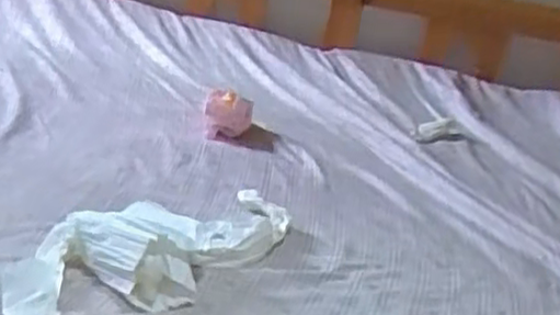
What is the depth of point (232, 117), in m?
1.331
